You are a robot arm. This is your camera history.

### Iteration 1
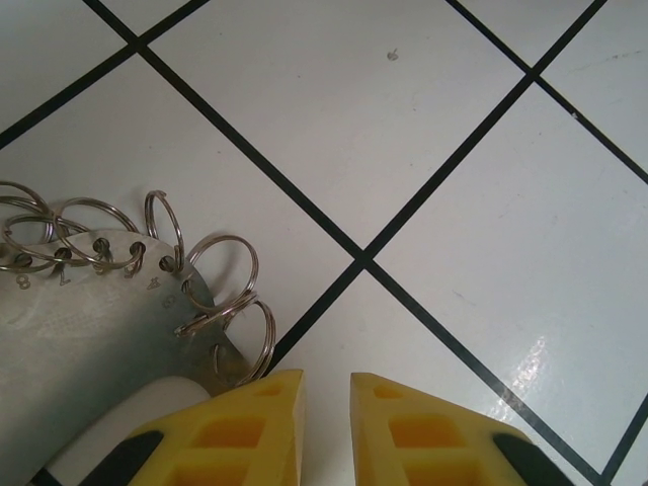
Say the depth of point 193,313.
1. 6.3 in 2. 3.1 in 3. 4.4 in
3.
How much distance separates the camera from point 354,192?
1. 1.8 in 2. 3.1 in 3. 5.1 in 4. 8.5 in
3.

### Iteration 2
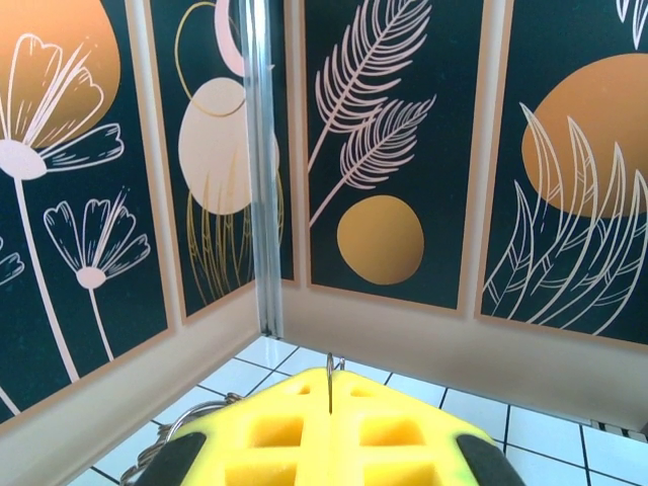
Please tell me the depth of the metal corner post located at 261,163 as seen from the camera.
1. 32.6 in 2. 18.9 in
1.
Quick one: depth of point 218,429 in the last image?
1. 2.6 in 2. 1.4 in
1.
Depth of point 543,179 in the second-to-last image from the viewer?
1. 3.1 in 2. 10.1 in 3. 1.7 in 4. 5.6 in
4.
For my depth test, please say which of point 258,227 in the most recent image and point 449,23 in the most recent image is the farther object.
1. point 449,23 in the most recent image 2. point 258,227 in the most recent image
2.
